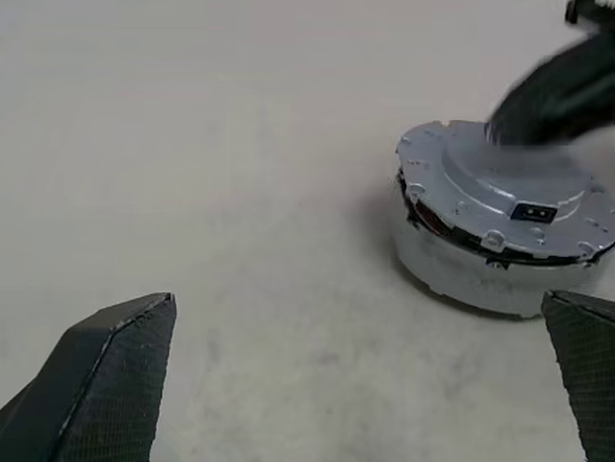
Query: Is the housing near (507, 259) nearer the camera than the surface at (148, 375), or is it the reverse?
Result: surface at (148, 375)
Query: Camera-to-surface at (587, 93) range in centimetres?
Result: 18.2
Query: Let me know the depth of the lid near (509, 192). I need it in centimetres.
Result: 19.6
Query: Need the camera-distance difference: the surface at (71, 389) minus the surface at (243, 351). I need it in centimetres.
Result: -12.6
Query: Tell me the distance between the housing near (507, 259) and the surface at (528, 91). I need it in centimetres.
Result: 5.8
